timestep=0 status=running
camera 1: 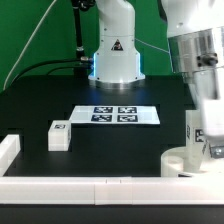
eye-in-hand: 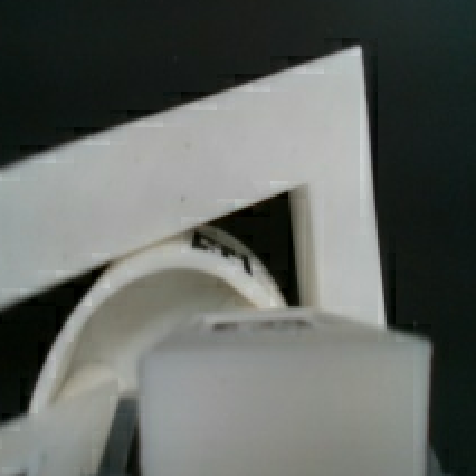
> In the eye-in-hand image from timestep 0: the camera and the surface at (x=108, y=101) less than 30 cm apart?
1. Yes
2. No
1. Yes
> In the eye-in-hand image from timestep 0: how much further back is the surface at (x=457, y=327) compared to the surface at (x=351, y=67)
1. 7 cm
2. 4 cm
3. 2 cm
2. 4 cm
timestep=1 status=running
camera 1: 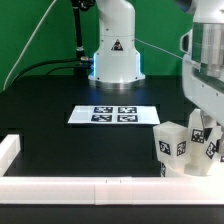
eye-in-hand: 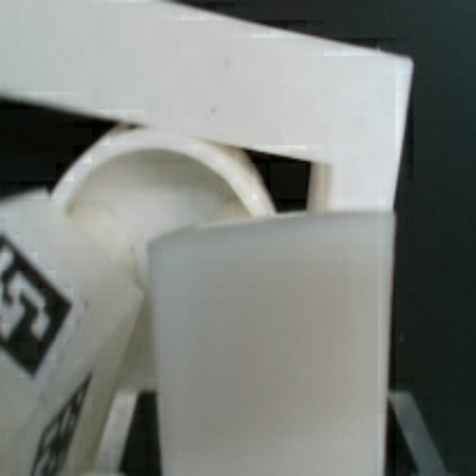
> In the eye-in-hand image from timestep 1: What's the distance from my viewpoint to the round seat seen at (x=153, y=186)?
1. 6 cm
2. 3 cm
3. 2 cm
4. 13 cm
4. 13 cm
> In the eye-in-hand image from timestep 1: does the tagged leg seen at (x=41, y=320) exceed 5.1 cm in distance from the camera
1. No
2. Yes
2. Yes
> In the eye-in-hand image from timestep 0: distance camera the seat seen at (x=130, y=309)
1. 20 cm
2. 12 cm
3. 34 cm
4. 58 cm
2. 12 cm
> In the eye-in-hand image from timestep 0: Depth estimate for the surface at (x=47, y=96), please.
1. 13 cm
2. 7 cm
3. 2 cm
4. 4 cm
1. 13 cm
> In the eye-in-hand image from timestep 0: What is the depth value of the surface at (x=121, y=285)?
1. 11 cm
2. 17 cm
1. 11 cm
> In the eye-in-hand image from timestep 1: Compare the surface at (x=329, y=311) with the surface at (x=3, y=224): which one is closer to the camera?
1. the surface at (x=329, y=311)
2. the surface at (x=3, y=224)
1. the surface at (x=329, y=311)
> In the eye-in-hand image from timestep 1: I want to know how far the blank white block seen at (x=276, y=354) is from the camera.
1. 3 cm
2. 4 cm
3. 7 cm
3. 7 cm
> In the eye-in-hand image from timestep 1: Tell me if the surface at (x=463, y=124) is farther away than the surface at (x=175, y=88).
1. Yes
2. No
1. Yes
